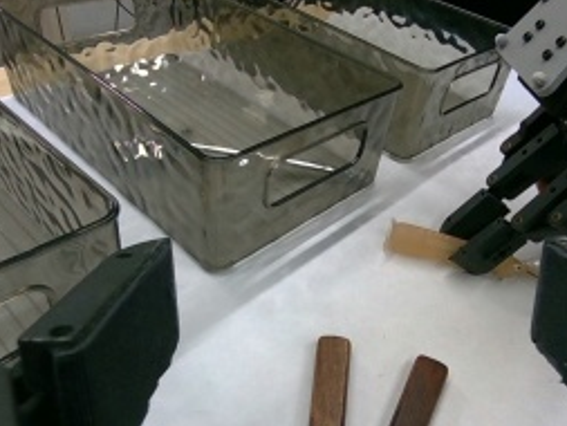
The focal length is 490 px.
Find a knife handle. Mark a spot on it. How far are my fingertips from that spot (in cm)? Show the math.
Where the fingertips would meet: at (359, 263), depth ≈ 11.4 cm
Knife handle: at (332, 353), depth ≈ 23.0 cm
Forward = object depth − fingertip depth = 23.0 − 11.4 = 11.6 cm
Right of the fingertips ≈ -0.3 cm
Down from the fingertips ≈ 5.0 cm
Total distance = √(forward² + right² + down²) = √(11.6² + (-0.3)² + 5.0²) = 12.6 cm
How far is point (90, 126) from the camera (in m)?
0.296
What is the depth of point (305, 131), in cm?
25.2
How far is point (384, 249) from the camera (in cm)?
30.4
